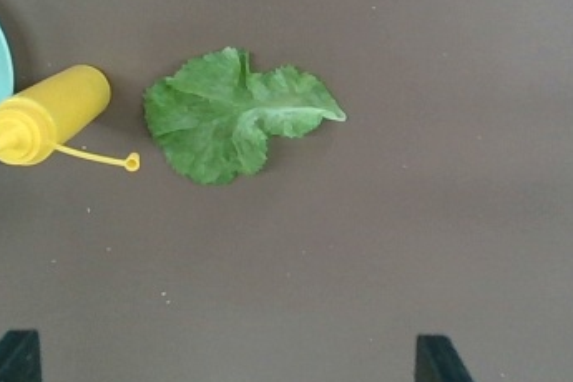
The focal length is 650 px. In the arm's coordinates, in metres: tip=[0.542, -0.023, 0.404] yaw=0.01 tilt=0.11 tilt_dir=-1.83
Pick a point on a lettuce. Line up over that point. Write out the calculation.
Lettuce: pixel (215, 113)
Going straight down, the gripper lands at: (273, 81)
Error right in the picture ≈ -0.050 m
Error up in the picture ≈ -0.026 m
Picture right, in the arm's axes = (cos(yaw), sin(yaw)) = (cos(0.01), sin(0.01)) = (1.000, 0.010)
Picture up, in the arm's axes = (-sin(yaw), cos(yaw)) = (-0.010, 1.000)
Move = error right × picture right + error up × picture up = -0.050 × (1.000, 0.010) + (-0.026) × (-0.010, 1.000) = (-0.050, -0.026) m
Target = tip + move = (0.542, -0.023) + (-0.050, -0.026) = (0.492, -0.049) m
Length of the move = √((-0.050)² + (-0.026)²) = 0.056 m
Lined up to begin with (within 0.02 m)? 0.056 ≥ 0.02, so no
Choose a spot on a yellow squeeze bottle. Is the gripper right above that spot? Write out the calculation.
Yellow squeeze bottle: pixel (30, 125)
Going straight down, the gripper lands at: (273, 81)
Error right in the picture ≈ -0.154 m
Error up in the picture ≈ -0.001 m
Picture right, in the arm's axes = (cos(yaw), sin(yaw)) = (cos(0.01), sin(0.01)) = (1.000, 0.010)
Picture up, in the arm's axes = (-sin(yaw), cos(yaw)) = (-0.010, 1.000)
Move = error right × picture right + error up × picture up = -0.154 × (1.000, 0.010) + (-0.001) × (-0.010, 1.000) = (-0.154, -0.003) m
Target = tip + move = (0.542, -0.023) + (-0.154, -0.003) = (0.388, -0.026) m
Length of the move = √((-0.154)² + (-0.003)²) = 0.154 m
Lined up (within 0.02 m)? 0.154 ≥ 0.02, so no
